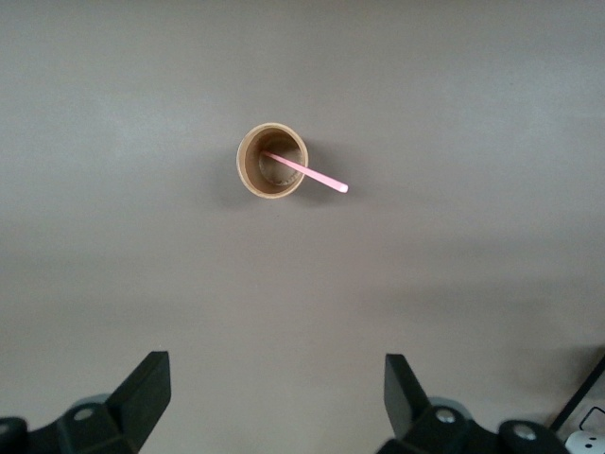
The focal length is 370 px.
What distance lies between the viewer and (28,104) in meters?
0.526

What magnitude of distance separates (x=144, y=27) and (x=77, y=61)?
108 mm

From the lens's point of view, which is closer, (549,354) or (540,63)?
(540,63)

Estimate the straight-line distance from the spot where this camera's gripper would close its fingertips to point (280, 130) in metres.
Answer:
0.314

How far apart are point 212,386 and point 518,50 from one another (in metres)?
0.675

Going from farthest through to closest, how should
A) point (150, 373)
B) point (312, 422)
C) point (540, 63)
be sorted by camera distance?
point (312, 422), point (540, 63), point (150, 373)

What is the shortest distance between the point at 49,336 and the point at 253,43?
55.6 cm

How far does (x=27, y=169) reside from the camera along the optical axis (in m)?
0.542

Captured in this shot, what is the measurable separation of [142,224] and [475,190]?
1.625 feet

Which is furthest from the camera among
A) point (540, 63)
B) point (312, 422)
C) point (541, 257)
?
point (312, 422)

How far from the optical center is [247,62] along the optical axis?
0.508 meters

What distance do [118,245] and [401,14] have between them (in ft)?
1.726

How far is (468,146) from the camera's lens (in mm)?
518

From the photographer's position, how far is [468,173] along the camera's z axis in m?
0.524

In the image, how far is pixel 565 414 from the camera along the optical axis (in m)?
0.576

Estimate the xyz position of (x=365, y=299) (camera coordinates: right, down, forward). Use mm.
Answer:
(92, 108, 560)

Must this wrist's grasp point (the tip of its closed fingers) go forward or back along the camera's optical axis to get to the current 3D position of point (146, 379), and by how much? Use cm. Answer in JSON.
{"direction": "back", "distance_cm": 3.7}

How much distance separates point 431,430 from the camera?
3.85 inches

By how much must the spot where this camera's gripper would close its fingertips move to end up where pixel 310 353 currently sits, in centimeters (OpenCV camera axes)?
(2.0, 13.7, 41.4)

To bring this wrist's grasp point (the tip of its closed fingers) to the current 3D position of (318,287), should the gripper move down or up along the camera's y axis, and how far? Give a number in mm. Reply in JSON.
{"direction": "down", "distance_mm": 30}

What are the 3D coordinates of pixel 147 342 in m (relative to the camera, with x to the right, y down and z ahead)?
(-0.252, 0.183, 0.583)

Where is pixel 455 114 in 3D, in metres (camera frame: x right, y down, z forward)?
(0.211, -0.160, 0.511)

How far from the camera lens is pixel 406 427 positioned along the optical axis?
0.115m

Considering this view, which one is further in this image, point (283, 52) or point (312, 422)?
point (312, 422)

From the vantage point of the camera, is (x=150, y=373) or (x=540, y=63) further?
(x=540, y=63)

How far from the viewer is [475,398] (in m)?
0.582

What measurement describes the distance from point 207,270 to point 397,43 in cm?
42.6
